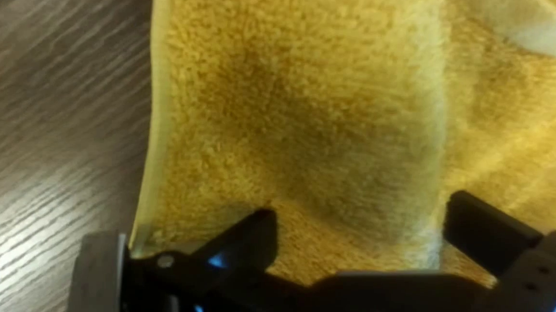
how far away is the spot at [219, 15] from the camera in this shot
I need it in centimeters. 11.5
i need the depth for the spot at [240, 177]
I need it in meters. 0.136
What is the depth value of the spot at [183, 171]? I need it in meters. 0.132
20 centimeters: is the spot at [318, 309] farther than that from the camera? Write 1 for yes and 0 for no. 0
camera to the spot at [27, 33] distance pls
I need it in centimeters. 10.9
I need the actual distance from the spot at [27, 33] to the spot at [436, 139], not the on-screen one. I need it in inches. 5.5
